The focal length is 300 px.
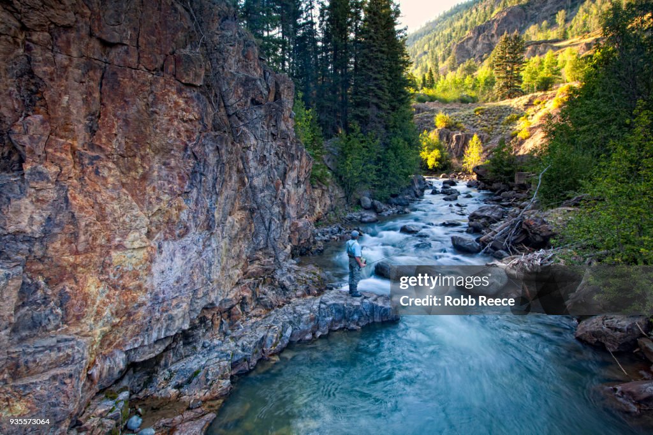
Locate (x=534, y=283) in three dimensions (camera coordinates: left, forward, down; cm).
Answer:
(-739, 1063, 234)

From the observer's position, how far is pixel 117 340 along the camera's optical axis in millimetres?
5680

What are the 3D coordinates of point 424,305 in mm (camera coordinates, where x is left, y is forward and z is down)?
(-3560, 10891, 3189)

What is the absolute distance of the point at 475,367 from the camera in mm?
8016

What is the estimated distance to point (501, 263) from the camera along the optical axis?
12.1 metres

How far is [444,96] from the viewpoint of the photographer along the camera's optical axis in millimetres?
79188

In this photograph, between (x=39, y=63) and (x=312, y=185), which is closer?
(x=39, y=63)

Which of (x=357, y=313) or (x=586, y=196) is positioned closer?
(x=357, y=313)

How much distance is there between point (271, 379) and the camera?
720 cm

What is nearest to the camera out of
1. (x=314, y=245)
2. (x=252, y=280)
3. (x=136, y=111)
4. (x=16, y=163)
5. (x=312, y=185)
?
(x=16, y=163)

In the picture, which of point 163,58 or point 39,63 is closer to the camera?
point 39,63

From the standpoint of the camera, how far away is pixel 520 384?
7340 millimetres

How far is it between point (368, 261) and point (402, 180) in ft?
53.5

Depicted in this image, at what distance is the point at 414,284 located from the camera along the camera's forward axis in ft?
40.0

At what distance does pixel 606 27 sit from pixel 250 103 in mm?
20033

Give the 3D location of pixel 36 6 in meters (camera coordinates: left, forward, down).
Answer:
(4.60, 4.74, -3.33)

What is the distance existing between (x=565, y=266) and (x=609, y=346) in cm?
280

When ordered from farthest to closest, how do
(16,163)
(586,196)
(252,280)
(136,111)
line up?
(586,196)
(252,280)
(136,111)
(16,163)

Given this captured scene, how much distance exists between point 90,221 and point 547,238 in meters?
15.4

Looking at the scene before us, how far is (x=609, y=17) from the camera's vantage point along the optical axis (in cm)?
1628

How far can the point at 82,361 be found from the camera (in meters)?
4.96

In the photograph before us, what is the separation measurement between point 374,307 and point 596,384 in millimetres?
5559

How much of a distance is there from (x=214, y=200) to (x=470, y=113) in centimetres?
7111
